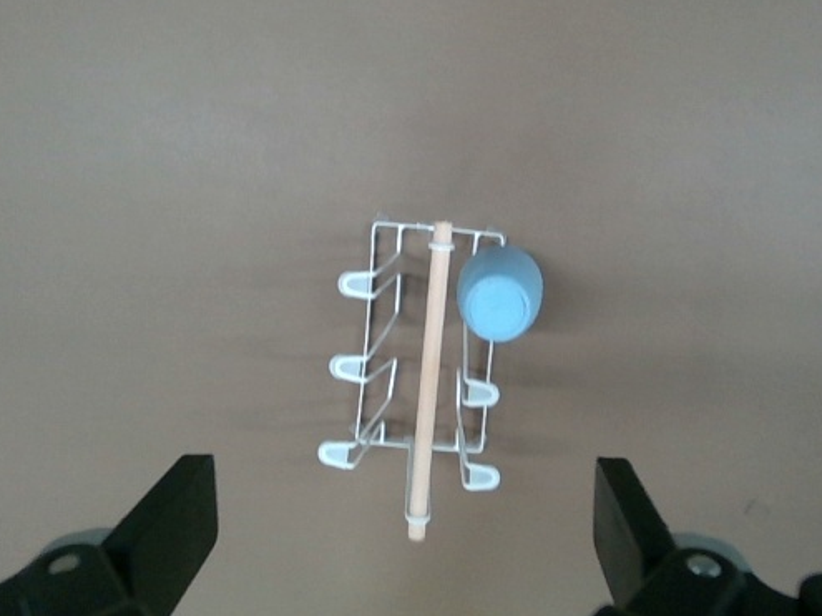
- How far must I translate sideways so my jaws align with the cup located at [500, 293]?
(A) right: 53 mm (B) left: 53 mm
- A
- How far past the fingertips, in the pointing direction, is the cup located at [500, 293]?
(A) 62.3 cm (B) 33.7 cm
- B
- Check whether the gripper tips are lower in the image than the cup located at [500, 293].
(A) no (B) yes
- B
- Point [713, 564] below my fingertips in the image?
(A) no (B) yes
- B
